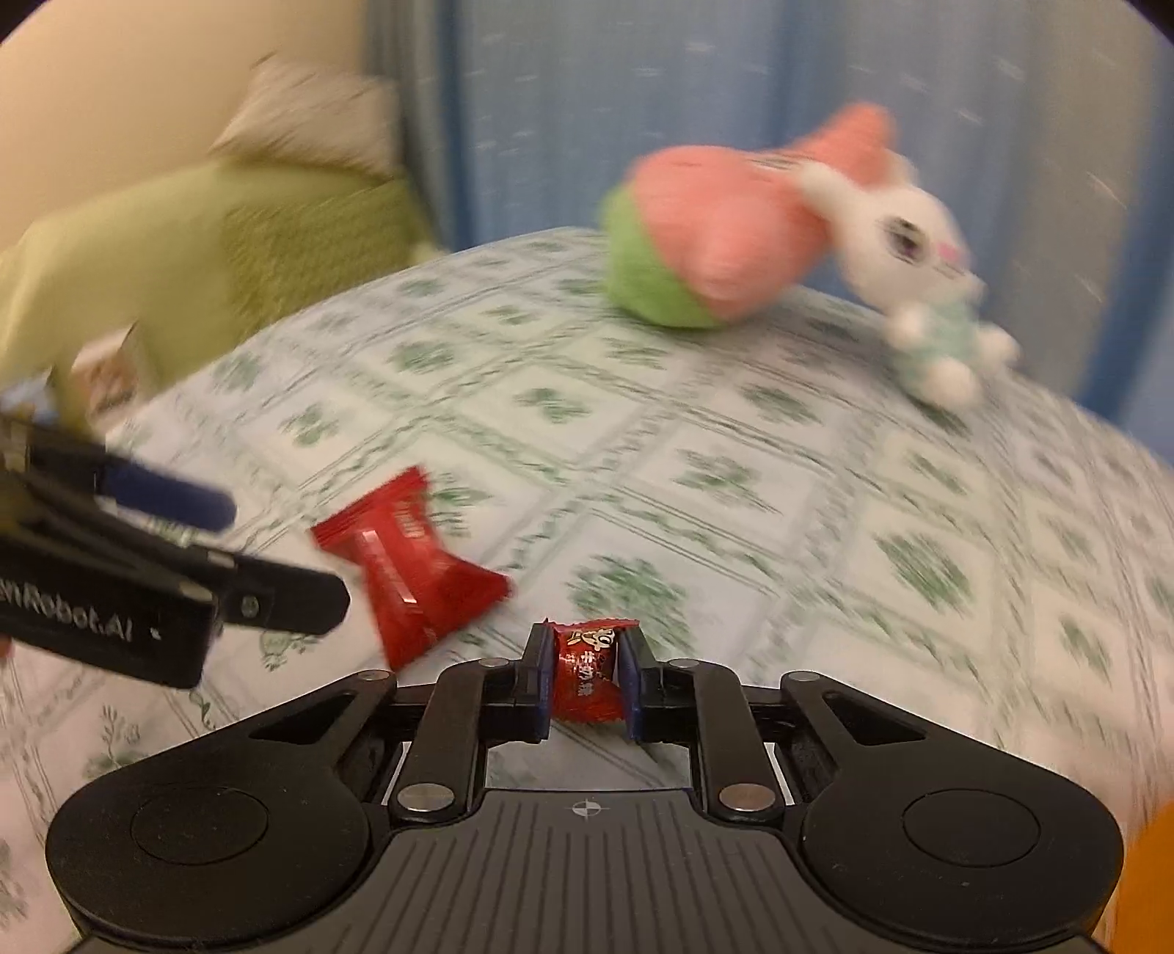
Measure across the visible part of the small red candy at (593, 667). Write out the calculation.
True size ≈ 2.6 cm
Endpoints: (592, 621), (596, 723)
Apparent size = √((596 − 592)² + (723 − 621)²) = 102 px
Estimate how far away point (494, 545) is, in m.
0.215
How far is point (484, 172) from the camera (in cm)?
103.8
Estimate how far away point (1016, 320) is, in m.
0.418
